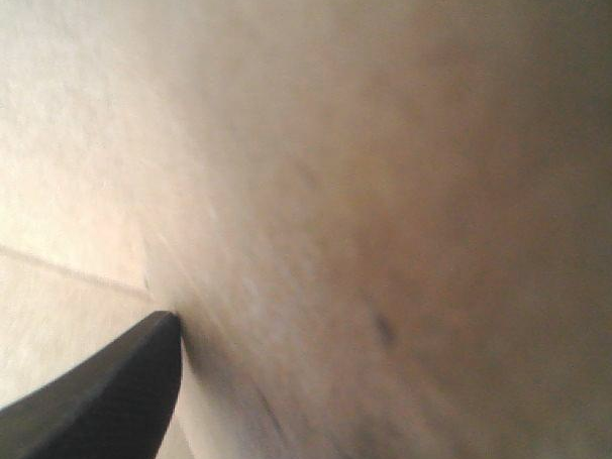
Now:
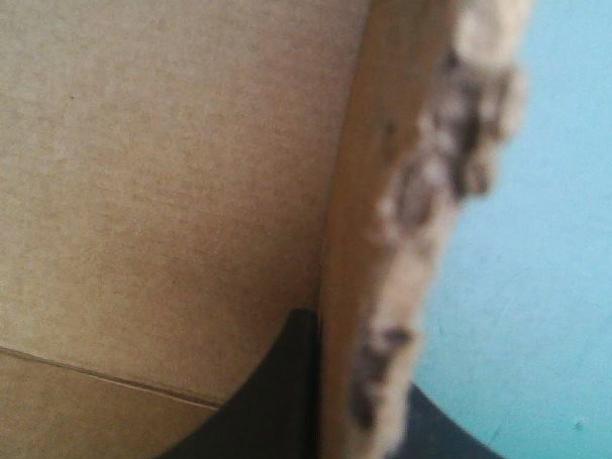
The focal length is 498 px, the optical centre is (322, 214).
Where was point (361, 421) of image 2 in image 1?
on the gripper
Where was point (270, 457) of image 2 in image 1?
on the gripper
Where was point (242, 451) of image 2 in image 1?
on the gripper
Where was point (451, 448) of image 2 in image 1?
on the gripper
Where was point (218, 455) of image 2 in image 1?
on the gripper
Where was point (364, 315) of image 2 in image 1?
moved
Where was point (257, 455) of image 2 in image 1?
on the gripper
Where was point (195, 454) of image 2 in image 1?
on the gripper
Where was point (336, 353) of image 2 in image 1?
on the gripper
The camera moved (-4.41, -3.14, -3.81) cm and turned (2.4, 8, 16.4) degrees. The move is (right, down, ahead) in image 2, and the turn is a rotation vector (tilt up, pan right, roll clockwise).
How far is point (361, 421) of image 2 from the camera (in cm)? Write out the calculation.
In image 1: it moves with the camera, so can't triangulate
Estimated depth: about 7.5 cm
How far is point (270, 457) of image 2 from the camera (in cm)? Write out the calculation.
In image 1: it moves with the camera, so can't triangulate
Estimated depth: about 6.3 cm
